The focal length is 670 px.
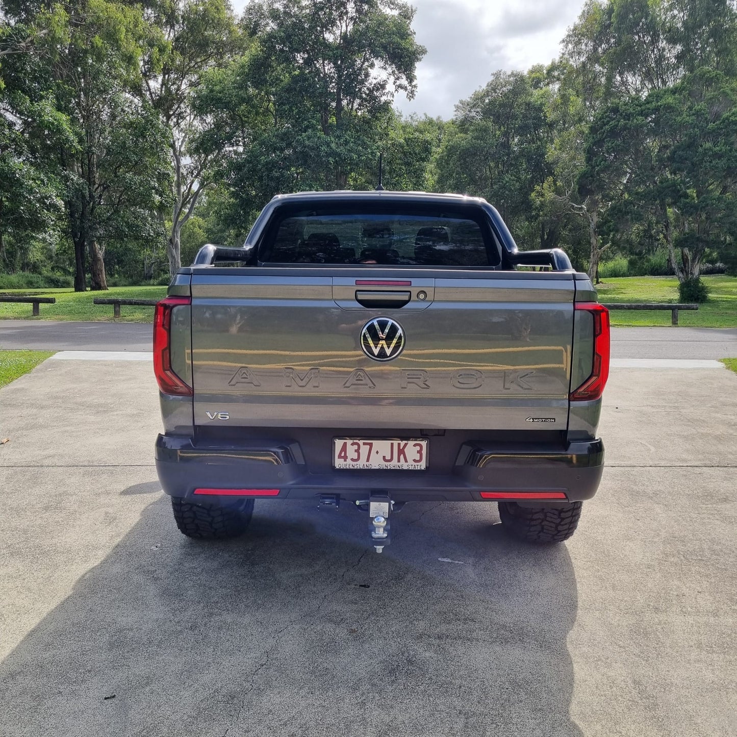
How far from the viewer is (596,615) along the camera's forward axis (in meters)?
3.13

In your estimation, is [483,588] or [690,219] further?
[690,219]

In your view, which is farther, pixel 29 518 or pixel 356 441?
pixel 29 518

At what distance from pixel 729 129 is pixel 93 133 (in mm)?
26880

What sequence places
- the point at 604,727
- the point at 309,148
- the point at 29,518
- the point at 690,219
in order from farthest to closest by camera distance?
1. the point at 690,219
2. the point at 309,148
3. the point at 29,518
4. the point at 604,727

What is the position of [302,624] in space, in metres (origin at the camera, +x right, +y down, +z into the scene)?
(-0.30, 1.16, 3.02)

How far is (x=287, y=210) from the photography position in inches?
186

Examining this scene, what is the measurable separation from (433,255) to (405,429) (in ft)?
6.64

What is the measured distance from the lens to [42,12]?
23000 mm

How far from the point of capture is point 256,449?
2.97 meters

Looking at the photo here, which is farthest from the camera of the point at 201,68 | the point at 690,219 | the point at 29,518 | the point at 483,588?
the point at 201,68

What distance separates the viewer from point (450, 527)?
430 cm

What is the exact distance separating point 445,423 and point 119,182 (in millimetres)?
29920

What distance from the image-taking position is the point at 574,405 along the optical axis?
2.95 metres

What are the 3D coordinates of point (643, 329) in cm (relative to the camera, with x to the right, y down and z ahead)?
(718, -101, 1741)

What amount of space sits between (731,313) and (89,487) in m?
22.9

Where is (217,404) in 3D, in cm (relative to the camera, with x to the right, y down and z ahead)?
(-67, 16, 296)

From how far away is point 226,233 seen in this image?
48719 mm

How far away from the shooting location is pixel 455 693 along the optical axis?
2518 mm

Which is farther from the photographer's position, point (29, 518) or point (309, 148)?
point (309, 148)

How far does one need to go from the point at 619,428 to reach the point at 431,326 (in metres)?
4.65

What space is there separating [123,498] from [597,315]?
11.3 feet

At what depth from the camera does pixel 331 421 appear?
2.97 m
